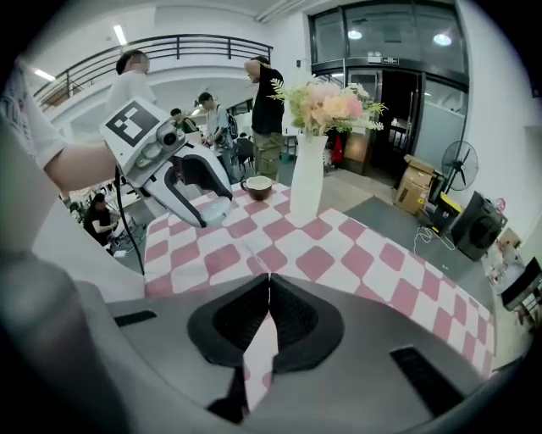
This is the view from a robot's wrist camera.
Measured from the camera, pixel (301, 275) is 25.1 cm away.
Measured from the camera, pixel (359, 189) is 211.1 cm away.
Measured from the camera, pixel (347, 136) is 249.7 cm away.
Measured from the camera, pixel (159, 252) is 29.7 cm away.
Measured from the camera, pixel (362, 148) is 237.4 cm away.
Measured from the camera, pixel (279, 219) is 39.9 cm away.
